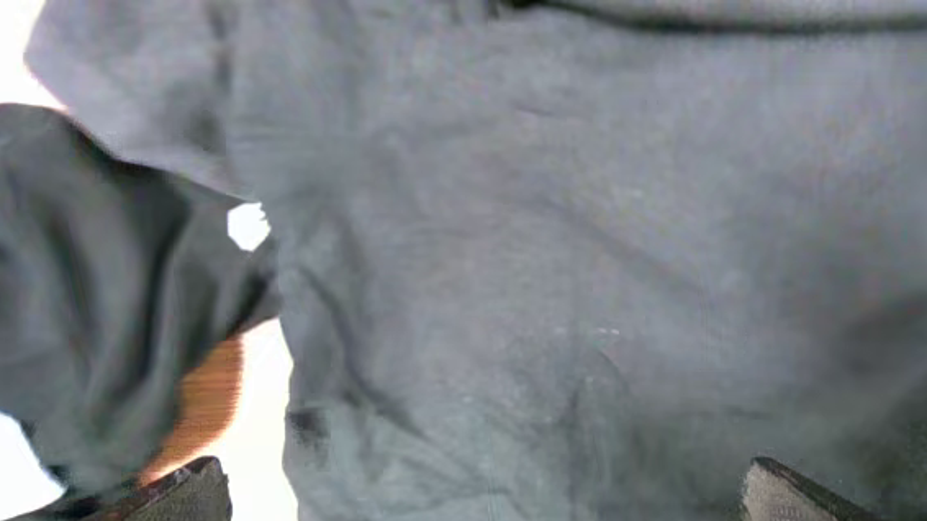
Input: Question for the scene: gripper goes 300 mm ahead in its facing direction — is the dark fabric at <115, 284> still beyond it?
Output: no
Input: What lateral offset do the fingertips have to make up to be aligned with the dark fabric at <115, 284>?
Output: left: 146 mm
